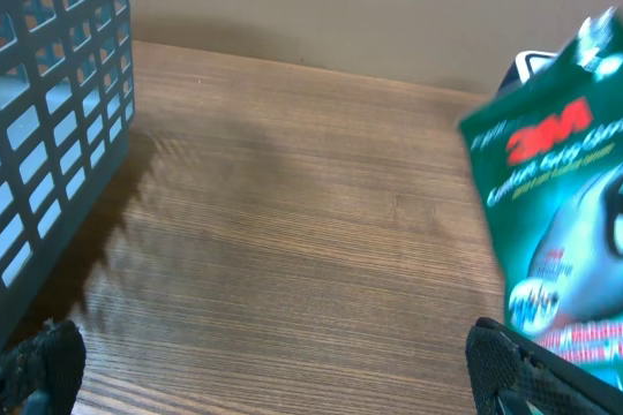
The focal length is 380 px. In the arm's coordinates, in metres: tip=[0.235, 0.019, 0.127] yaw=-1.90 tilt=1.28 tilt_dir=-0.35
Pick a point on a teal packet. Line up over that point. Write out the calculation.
Teal packet: pixel (562, 200)
Where the gripper would land: below the picture
Offset right in the picture ≈ 0.170 m
Offset up in the picture ≈ 0.115 m
Picture right, in the arm's axes = (cos(yaw), sin(yaw)) = (cos(-1.90), sin(-1.90)) = (-0.323, -0.946)
Picture up, in the arm's axes = (-sin(yaw), cos(yaw)) = (0.946, -0.323)
Move = offset right × picture right + offset up × picture up = 0.170 × (-0.323, -0.946) + 0.115 × (0.946, -0.323) = (0.054, -0.198) m
Target = tip + move = (0.235, 0.019) + (0.054, -0.198) = (0.289, -0.179) m
Length of the move = √(0.054² + (-0.198)²) = 0.205 m
Already lined up (within 0.02 m)? 0.205 ≥ 0.02, so no
